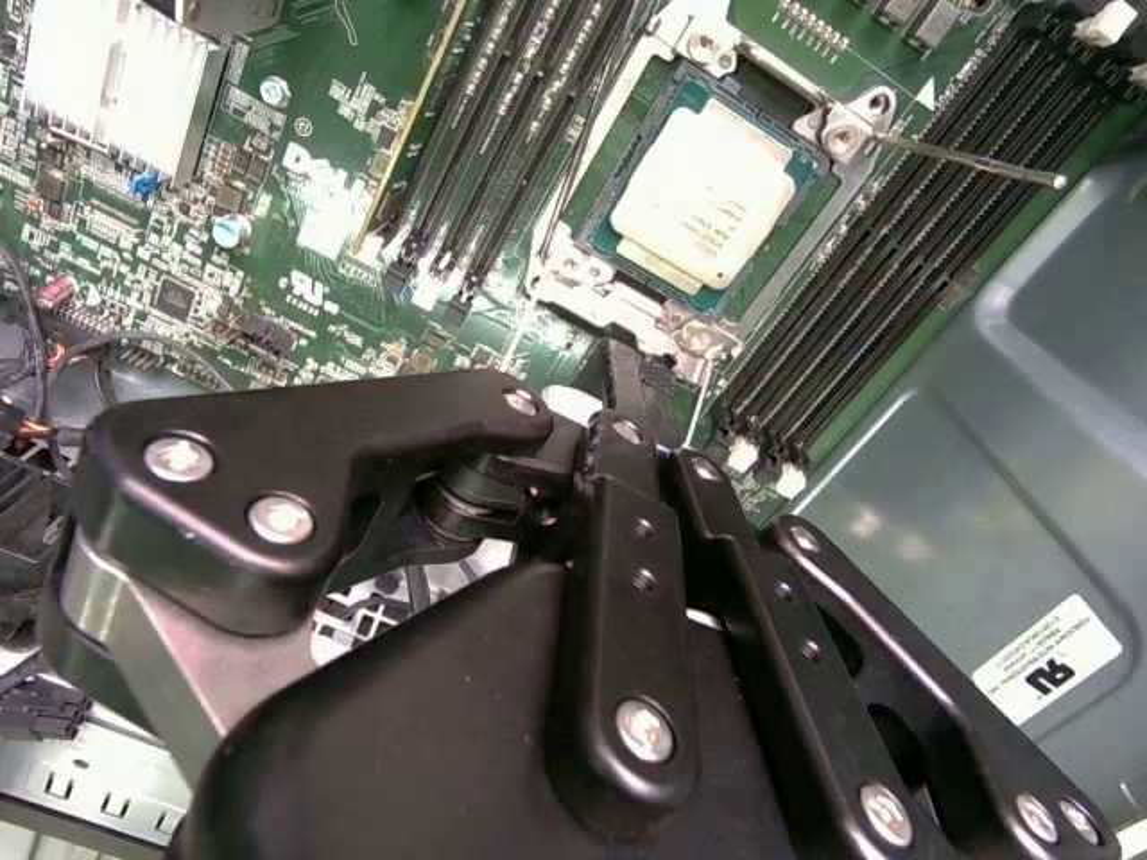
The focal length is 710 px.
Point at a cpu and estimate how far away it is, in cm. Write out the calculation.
Position in the image: (715, 194)
Edge pixels: (654, 272), (752, 126)
Span in the image = sqrt((752 - 654)^2 + (272 - 126)^2) = 176 px
True span: about 4.8 cm
Distance from the camera = focal length * true span / span in the image = 710 * 4.8 / 176 = 19.4 cm
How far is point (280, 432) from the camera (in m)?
0.080
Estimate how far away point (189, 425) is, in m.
0.073
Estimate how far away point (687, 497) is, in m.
0.120
